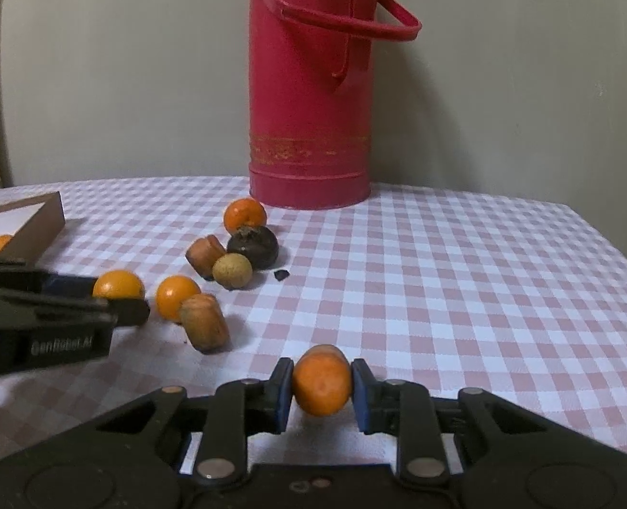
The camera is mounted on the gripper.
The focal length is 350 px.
How much distance separates the camera from the surface at (x=583, y=279)? Use a full sentence.
=> From the lens, the surface at (x=583, y=279) is about 269 mm away.
How much distance separates the camera from the surface at (x=169, y=46)? Use a full sentence.
=> From the lens, the surface at (x=169, y=46) is about 469 mm away.
How much distance separates the camera from the surface at (x=461, y=27)? Use a full sentence.
=> From the lens, the surface at (x=461, y=27) is about 395 mm away.
How much distance separates the camera from the surface at (x=54, y=433)? Use a full sentence.
=> From the lens, the surface at (x=54, y=433) is about 132 mm away.
How much distance separates the camera from the surface at (x=170, y=73)? Use a full sentence.
=> From the lens, the surface at (x=170, y=73) is about 490 mm away.
How much distance separates the camera from the surface at (x=238, y=315)? Use a full sentence.
=> From the lens, the surface at (x=238, y=315) is about 230 mm away.
